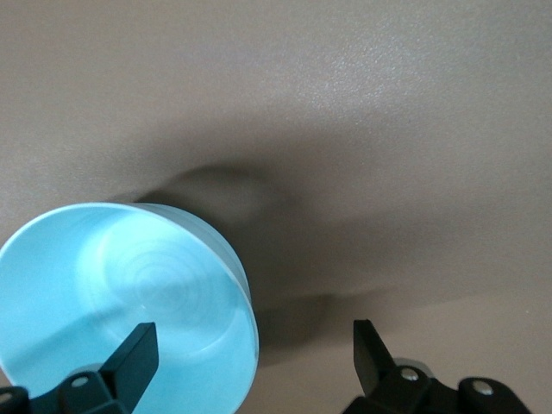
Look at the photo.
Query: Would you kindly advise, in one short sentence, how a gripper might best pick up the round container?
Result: Grip it gently by its rim, with one finger inside and one outside.
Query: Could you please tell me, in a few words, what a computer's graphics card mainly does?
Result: Renders images for display
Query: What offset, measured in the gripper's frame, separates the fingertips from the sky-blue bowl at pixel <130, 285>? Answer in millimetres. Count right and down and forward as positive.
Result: -70, -15, 22
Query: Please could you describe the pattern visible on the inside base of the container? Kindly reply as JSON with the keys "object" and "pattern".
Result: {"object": "container", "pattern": "concentric rings"}
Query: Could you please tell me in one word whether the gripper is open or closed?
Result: Open
